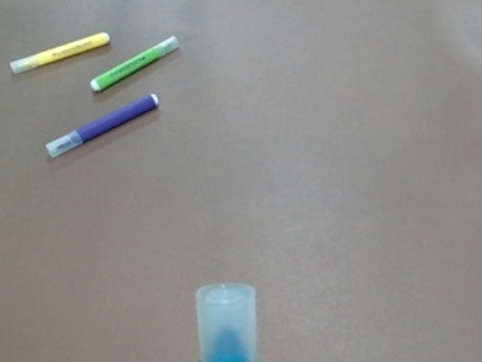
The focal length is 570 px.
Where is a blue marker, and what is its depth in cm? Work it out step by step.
Pixel: (94, 129)
Edges: (48, 151), (157, 98)
Apparent span = √((157 − 48)² + (151 − 98)²) = 121 px
Physical span ≈ 13.0 cm
Depth = focal length × physical span / apparent span = 570 × 13.0 / 121 = 61.2 cm
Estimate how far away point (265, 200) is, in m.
0.511
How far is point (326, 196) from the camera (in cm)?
50.7
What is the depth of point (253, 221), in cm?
49.4
